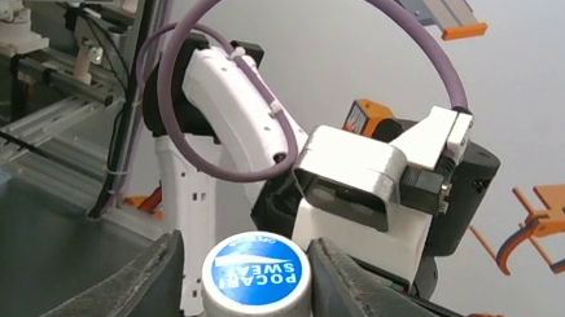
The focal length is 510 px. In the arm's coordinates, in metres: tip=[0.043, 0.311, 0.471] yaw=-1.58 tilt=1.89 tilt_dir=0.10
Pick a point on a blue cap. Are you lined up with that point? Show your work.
Blue cap: at (255, 271)
Going straight down, the gripper lands at: (244, 247)
Gap right in the image ≈ 0.001 m
Gap up in the image ≈ -0.017 m
Image right, in the arm's axes = (cos(yaw), sin(yaw)) = (cos(-1.58), sin(-1.58)) = (-0.009, -1.000)
Image up, in the arm's axes = (-sin(yaw), cos(yaw)) = (1.000, -0.009)
Move = gap right · image right + gap up · image up = 0.001 · (-0.009, -1.000) + (-0.017) · (1.000, -0.009) = (-0.017, -0.001) m
New position = tip + move = (0.043, 0.311) + (-0.017, -0.001) = (0.026, 0.310) m
Length of the move = √((-0.017)² + (-0.001)²) = 0.017 m
Lined up (within 0.02 m)? 0.017 < 0.02, so yes
